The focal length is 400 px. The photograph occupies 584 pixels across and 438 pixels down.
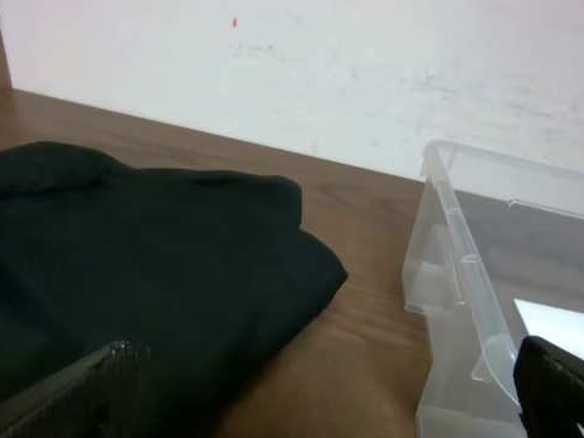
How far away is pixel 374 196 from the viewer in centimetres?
54.3

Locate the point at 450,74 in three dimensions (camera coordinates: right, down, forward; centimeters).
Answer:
(21.8, -19.8, 52.6)

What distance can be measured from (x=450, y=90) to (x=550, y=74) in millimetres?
130

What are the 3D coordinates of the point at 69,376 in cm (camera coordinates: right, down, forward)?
(-4.3, 3.0, 7.8)

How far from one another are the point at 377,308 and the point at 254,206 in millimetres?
149

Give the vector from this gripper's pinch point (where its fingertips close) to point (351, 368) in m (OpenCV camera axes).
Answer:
(0.040, 0.080, 0.204)

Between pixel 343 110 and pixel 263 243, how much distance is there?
361 millimetres

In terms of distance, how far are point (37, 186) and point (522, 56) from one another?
22.04 inches

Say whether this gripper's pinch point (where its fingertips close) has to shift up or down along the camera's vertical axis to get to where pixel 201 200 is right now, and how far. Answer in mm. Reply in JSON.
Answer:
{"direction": "up", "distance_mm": 48}

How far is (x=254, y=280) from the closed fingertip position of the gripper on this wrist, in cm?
15.8

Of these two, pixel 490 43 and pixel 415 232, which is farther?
pixel 490 43

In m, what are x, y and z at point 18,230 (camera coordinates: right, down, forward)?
(-0.159, 0.007, 0.239)

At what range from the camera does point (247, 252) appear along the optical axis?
0.270m

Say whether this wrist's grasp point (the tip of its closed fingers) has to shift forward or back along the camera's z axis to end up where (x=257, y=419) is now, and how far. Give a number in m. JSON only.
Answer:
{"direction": "forward", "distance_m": 0.162}

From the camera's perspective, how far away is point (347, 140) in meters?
0.601

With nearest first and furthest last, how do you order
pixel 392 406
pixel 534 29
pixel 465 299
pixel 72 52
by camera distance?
pixel 465 299
pixel 392 406
pixel 534 29
pixel 72 52

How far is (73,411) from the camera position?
79 mm

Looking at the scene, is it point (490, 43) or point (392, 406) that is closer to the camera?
point (392, 406)

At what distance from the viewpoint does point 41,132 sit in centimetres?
54.9

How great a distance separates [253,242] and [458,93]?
41.3cm

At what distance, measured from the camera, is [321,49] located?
21.32 inches

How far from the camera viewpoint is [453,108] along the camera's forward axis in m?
0.548

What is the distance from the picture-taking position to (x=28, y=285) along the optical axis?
21.1cm

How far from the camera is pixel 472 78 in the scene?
0.524 meters

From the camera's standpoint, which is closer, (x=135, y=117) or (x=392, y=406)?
(x=392, y=406)

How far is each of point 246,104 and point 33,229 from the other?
0.408 meters

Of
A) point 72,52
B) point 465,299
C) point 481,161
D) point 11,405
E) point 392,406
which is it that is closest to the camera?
point 11,405
